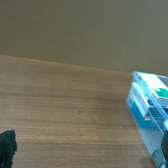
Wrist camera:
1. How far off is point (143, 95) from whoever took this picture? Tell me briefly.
The depth of point (143, 95) is 35.7cm.
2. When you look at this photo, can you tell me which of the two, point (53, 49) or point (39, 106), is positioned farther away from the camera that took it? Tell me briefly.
Of point (53, 49) and point (39, 106), the one farther from the camera is point (53, 49).
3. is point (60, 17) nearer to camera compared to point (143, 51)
yes
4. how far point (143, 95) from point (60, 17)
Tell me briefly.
Taking depth into account, point (143, 95) and point (60, 17) are 37.9cm apart.
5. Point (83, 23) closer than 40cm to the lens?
no
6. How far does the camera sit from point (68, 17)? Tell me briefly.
The camera sees point (68, 17) at a depth of 52.5cm.
